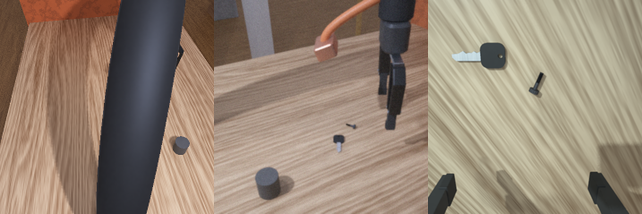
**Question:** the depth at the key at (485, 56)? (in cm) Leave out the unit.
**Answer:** 16.3

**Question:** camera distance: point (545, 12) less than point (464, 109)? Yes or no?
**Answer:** Yes.

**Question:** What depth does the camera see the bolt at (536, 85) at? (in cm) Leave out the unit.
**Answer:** 17.3

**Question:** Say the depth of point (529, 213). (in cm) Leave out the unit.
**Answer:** 24.5

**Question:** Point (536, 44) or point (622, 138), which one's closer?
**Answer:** point (536, 44)

